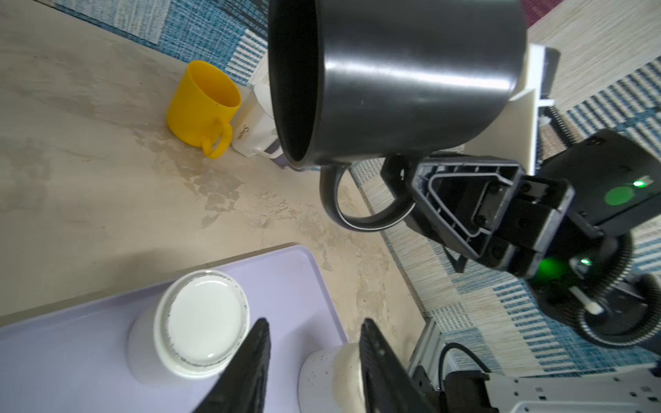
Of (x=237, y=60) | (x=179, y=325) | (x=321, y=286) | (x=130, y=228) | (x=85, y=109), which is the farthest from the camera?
(x=237, y=60)

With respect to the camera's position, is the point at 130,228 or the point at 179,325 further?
the point at 130,228

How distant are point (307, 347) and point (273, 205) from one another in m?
0.231

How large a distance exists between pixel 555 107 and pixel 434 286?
20.14 inches

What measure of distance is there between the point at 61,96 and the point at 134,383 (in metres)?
0.317

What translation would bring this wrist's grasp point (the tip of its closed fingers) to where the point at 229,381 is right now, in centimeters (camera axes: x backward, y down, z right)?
(3.1, -0.4, -2.3)

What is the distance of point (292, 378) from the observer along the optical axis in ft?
1.018

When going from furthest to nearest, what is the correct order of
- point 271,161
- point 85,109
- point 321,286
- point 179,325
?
1. point 271,161
2. point 321,286
3. point 85,109
4. point 179,325

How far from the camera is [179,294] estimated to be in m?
0.194

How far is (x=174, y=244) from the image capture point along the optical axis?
0.290 meters

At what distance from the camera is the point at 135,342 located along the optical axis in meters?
0.210

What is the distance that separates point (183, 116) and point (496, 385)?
0.598 m

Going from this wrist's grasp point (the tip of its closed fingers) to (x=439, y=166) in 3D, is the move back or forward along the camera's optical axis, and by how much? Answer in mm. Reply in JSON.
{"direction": "forward", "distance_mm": 44}

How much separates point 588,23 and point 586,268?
1.986 ft

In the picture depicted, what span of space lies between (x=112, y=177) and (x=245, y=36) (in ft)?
1.327

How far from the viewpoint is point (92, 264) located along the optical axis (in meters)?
0.229

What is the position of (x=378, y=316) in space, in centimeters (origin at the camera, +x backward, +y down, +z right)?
(-51.4, 24.3, 13.7)

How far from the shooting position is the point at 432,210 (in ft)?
0.464

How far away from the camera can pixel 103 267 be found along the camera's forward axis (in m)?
0.233

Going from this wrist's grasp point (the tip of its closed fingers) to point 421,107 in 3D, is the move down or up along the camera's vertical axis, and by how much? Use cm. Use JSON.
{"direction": "up", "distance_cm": 8.5}

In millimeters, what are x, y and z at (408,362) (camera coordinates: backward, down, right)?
(-515, 341, 204)

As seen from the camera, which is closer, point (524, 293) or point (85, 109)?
point (85, 109)

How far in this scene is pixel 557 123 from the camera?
52.6 centimetres

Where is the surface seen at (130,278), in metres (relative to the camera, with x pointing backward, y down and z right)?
(-0.244, 0.078, -0.197)

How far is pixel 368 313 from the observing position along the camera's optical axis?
497 millimetres

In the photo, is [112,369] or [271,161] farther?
[271,161]

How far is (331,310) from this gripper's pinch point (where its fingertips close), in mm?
348
